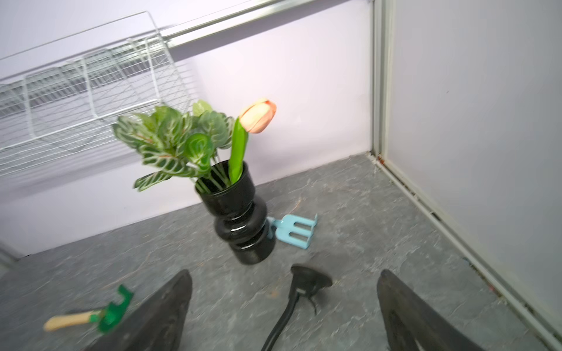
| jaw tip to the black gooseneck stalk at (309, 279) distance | 23.0 centimeters |
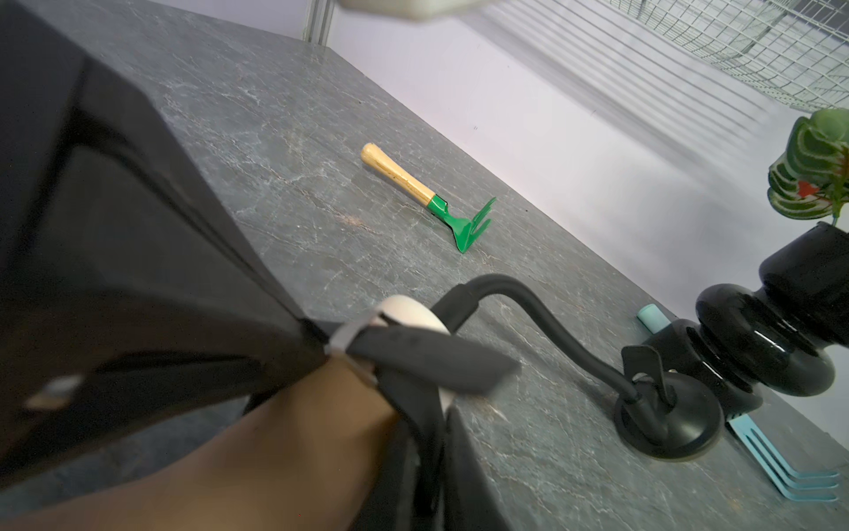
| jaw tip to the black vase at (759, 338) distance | 33.1 centimeters |
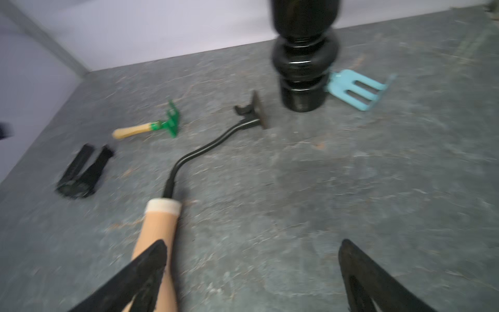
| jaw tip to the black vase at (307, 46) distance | 24.3 centimeters |
